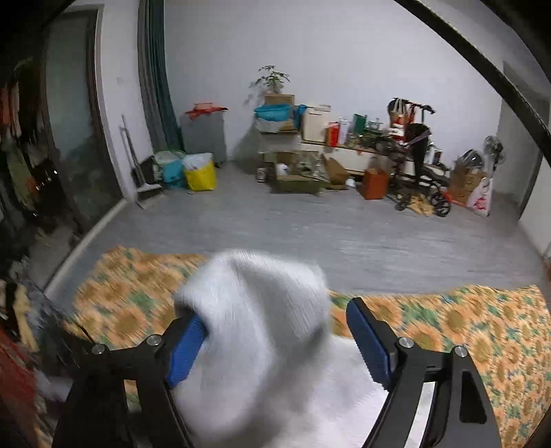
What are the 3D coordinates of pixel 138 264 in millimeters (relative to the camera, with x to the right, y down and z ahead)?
(-282, 51, 363)

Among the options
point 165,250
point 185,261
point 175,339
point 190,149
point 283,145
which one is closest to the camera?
point 175,339

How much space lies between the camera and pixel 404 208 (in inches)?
69.25

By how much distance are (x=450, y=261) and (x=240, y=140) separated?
246.3 cm

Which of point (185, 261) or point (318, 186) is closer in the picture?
point (185, 261)

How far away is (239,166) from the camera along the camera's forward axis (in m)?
2.445

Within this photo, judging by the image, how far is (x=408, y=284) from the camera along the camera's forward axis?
1.128 m

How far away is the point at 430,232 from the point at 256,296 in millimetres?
1933

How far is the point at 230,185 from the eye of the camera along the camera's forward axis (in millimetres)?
2090

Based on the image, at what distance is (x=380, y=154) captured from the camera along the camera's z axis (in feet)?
5.731

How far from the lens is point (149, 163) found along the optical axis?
2.037 meters

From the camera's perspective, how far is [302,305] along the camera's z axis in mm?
112

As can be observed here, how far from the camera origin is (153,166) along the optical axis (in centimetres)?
207.1

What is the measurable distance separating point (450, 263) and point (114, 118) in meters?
3.263

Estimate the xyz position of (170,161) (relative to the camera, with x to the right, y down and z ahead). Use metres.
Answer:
(-1.215, -0.888, 2.079)

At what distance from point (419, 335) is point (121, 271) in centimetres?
54.5

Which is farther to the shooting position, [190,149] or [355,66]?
[190,149]

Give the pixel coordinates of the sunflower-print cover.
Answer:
(482, 327)

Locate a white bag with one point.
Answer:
(480, 200)
